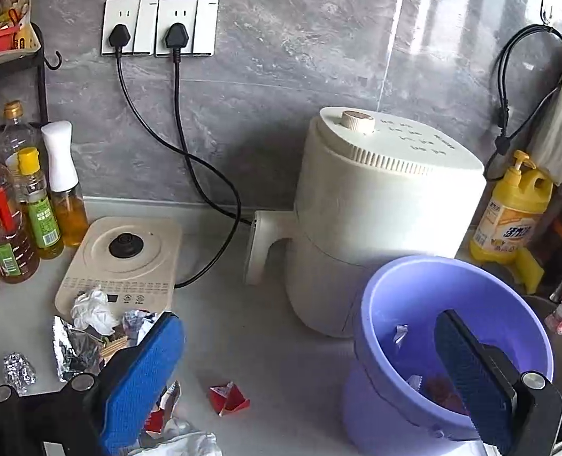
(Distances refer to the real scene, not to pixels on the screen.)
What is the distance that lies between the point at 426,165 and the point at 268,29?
0.29 m

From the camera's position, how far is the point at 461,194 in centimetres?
29.9

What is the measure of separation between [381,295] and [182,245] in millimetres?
347

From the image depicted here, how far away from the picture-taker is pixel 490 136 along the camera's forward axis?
0.50m

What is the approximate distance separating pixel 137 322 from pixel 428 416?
306 mm

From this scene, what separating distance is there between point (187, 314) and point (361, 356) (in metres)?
0.27

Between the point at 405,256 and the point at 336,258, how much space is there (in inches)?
2.85

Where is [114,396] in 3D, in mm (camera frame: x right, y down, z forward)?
(-42, 41, 66)

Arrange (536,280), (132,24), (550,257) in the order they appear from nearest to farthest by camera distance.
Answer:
(132,24) → (536,280) → (550,257)

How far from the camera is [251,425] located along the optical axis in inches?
11.95

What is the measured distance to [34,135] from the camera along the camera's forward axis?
40.1 cm

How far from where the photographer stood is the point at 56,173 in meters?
0.42

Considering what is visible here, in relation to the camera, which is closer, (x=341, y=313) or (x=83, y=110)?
(x=341, y=313)

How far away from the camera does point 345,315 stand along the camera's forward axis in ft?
1.24

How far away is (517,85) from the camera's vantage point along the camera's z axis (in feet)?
1.44

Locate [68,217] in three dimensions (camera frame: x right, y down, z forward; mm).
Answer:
(-353, -17, 463)

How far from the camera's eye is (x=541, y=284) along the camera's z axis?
1.728 ft

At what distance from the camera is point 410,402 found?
17.9 centimetres

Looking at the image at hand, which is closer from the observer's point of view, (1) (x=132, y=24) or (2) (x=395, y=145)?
(2) (x=395, y=145)

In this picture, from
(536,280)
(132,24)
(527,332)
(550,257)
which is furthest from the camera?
(550,257)

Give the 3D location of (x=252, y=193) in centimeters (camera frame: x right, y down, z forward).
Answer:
(-4.9, -5.9, 54.9)

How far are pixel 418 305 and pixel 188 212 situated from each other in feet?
1.29

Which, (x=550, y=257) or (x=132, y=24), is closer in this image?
(x=132, y=24)
